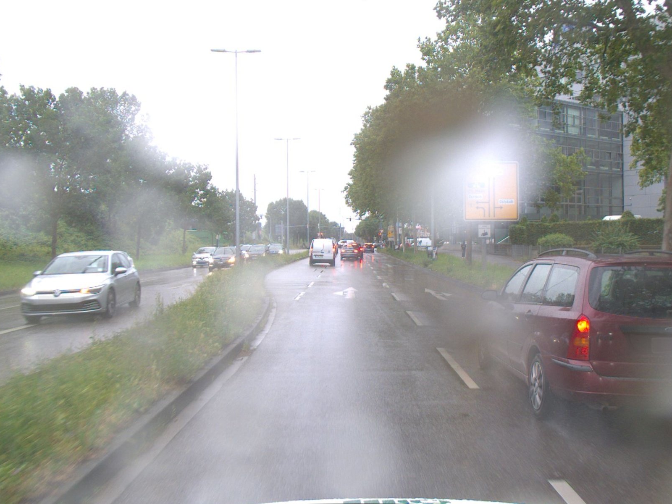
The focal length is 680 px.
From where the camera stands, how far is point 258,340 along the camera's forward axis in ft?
36.9

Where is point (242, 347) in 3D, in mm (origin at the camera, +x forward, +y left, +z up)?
(9821, 1347, -1305)

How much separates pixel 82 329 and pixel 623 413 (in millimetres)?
12457

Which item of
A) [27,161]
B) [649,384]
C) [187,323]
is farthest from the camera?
[27,161]

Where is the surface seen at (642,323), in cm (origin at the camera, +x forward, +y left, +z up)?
(489, -225, -50)

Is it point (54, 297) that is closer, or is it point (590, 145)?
point (54, 297)

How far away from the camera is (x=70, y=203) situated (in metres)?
38.4

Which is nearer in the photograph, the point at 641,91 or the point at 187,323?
the point at 187,323

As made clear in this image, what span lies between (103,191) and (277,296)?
2072 centimetres

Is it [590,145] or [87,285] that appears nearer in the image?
[87,285]

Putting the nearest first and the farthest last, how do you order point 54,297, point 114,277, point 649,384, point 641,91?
point 649,384
point 54,297
point 114,277
point 641,91

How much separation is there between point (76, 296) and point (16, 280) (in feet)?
50.9

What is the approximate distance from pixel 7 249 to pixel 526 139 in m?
31.4

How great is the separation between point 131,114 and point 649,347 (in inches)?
2567

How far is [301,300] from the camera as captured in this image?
18.8 m

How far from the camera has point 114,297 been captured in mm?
15174

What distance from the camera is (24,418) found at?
4.52m

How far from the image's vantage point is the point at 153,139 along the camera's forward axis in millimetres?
66640

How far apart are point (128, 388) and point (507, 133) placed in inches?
1408

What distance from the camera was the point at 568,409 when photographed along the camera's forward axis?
5096 millimetres

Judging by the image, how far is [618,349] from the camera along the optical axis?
4.94 m

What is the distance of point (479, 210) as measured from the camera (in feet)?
104

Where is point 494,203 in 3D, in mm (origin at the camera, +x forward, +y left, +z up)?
(31750, -7512, 2173)
